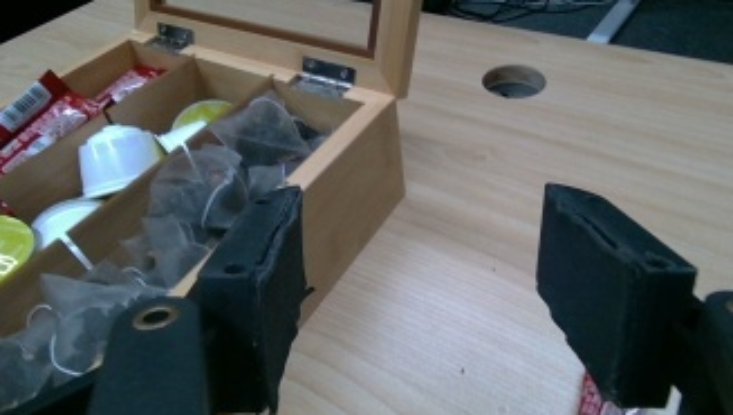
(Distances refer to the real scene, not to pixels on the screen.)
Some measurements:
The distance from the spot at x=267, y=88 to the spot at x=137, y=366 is 0.246 m.
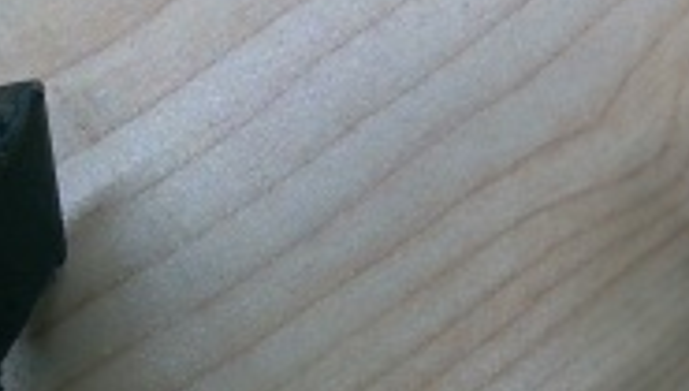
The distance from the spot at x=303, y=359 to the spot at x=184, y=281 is 0.017 m.
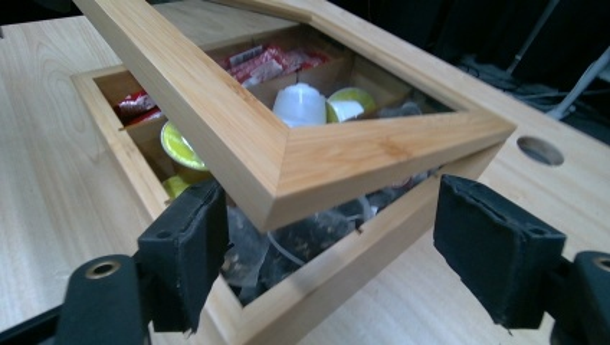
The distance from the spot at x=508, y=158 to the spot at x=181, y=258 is 0.364 m.
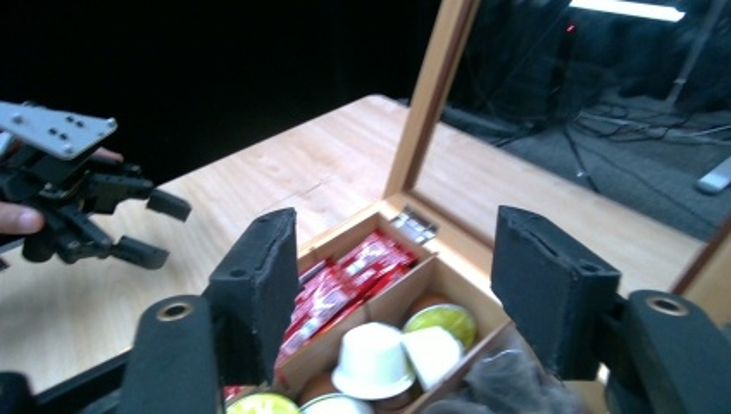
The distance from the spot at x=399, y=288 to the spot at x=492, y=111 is 0.152 m.
